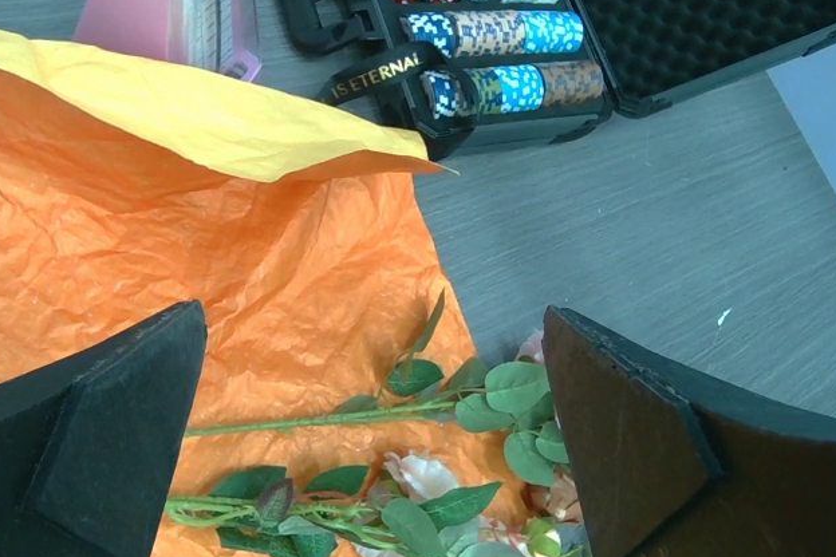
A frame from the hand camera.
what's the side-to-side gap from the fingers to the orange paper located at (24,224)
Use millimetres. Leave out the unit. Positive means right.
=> -218
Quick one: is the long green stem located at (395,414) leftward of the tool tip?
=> No.
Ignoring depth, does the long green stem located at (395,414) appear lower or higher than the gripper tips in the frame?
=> Lower.
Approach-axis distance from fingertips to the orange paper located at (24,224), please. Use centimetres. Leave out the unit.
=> 15.7
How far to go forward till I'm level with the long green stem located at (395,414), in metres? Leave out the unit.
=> 0.082
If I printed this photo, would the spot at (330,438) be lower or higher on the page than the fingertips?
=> Lower.
